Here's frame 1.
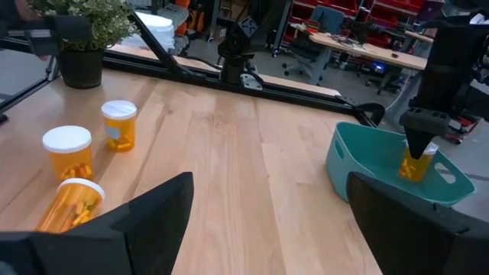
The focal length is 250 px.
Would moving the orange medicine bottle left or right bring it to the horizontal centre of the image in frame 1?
Right.
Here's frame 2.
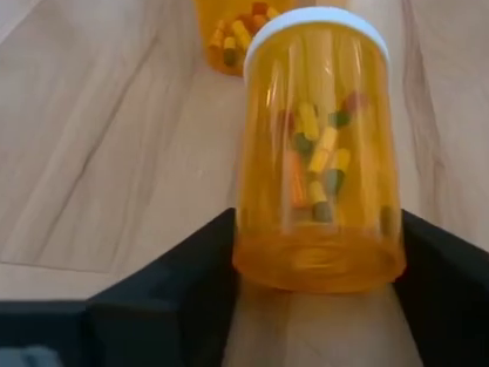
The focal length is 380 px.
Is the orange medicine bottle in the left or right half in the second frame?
Right.
